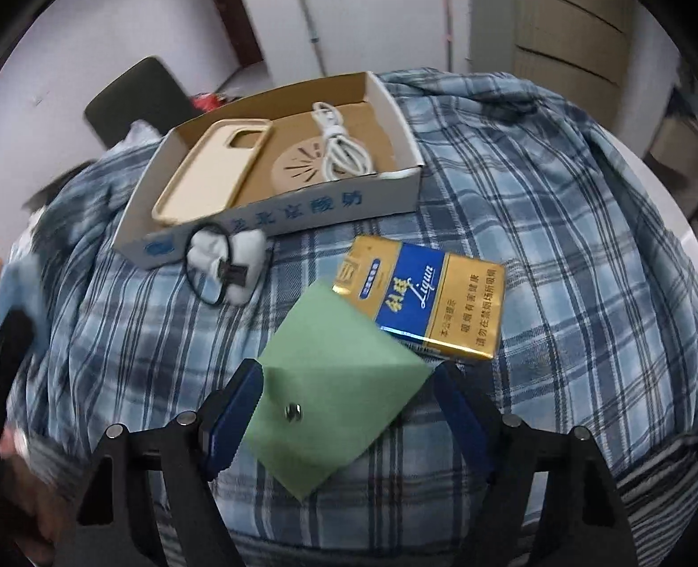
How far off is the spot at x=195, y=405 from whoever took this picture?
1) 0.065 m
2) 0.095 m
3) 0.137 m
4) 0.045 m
3)
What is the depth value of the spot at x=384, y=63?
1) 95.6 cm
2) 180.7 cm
1)
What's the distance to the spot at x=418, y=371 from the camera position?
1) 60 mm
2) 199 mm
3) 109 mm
3)
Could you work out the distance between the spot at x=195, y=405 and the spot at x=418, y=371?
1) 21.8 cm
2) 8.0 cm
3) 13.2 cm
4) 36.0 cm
3)
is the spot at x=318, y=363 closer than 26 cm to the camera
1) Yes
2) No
1)
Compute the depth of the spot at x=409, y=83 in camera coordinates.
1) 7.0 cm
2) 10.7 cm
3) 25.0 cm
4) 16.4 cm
3)
